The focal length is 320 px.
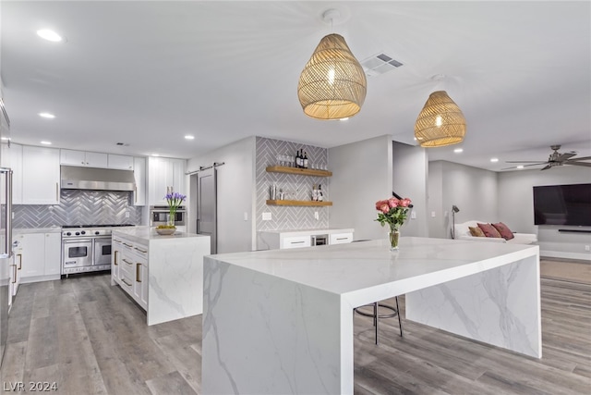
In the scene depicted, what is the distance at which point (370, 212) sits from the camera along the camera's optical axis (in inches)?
193

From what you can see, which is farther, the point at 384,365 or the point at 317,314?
the point at 384,365

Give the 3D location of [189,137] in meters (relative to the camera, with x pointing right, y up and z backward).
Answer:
(-1.58, 0.90, -4.76)

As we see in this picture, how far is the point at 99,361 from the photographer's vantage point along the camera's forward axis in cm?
246

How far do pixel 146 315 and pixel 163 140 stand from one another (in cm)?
267

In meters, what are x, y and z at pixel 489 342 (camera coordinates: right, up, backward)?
(1.72, -1.28, -2.81)

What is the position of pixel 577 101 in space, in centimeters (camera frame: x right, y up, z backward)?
(292, 99, -329)

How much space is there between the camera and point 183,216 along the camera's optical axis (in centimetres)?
675

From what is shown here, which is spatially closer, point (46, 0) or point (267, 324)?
point (267, 324)

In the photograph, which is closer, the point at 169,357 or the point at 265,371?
the point at 265,371

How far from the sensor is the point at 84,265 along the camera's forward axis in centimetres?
557

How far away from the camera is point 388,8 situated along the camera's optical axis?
5.79 feet

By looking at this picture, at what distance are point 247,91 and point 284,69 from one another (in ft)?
1.86

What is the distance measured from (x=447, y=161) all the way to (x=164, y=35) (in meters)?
6.89

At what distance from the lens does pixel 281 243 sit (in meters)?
4.31

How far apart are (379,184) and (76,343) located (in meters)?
4.03

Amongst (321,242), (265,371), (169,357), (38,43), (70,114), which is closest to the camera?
(265,371)

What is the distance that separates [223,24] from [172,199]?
2.48m

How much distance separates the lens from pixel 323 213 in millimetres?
5656

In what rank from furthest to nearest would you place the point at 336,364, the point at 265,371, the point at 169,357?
the point at 169,357 → the point at 265,371 → the point at 336,364

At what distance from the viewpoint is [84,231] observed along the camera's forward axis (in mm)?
5582

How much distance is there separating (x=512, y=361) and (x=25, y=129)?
603cm

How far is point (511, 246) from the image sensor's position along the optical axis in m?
2.46
